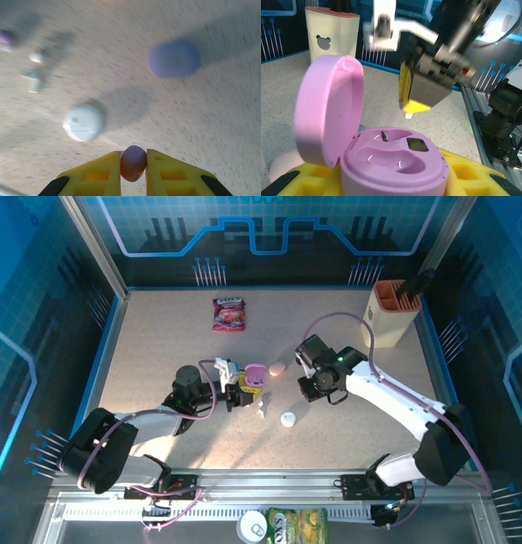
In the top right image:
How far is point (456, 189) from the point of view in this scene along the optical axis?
0.052 metres

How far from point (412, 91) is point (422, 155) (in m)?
0.130

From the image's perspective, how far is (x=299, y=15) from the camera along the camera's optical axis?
0.674 meters

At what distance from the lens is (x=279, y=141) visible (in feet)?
0.956

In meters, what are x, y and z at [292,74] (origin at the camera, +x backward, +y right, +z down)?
(-0.512, -0.322, -0.076)

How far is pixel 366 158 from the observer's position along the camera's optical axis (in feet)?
0.201

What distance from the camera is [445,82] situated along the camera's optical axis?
0.626 feet

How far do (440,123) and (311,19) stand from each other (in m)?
0.463

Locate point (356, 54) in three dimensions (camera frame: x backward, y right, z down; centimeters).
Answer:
(-77.0, -16.7, -20.8)

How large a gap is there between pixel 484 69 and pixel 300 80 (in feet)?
2.259

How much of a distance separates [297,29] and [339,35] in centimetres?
36.7

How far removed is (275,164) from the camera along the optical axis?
0.747ft

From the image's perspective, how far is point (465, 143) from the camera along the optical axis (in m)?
0.381

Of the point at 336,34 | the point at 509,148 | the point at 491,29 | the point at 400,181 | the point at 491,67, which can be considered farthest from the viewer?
the point at 491,67

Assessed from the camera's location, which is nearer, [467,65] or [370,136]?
[370,136]

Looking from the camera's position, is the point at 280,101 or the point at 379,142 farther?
the point at 280,101

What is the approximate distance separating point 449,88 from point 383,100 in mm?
301

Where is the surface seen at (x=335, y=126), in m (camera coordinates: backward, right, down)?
(-0.063, -0.023, 0.011)

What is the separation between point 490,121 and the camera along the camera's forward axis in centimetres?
40.2

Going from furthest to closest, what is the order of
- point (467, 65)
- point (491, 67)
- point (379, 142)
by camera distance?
point (491, 67) → point (467, 65) → point (379, 142)

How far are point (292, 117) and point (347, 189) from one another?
0.365 metres

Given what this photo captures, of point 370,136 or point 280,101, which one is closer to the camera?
point 370,136

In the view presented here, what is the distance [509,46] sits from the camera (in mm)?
592
